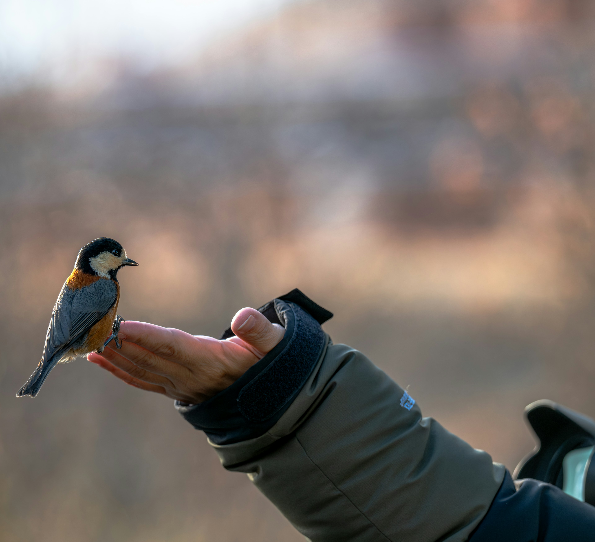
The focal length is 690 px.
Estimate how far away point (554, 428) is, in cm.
56.1
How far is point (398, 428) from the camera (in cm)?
45.5
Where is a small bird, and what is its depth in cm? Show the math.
Position in the image: (83, 310)
Edges: (33, 396), (118, 243)
Span in pixels = sqrt((118 - 33)**2 + (396 - 243)**2) = 175 px
Actual span ~ 12.7 cm
Distance from the camera = focal length * actual span / span in pixels = 690 * 12.7 / 175 = 50.1 cm
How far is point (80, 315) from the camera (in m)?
0.494
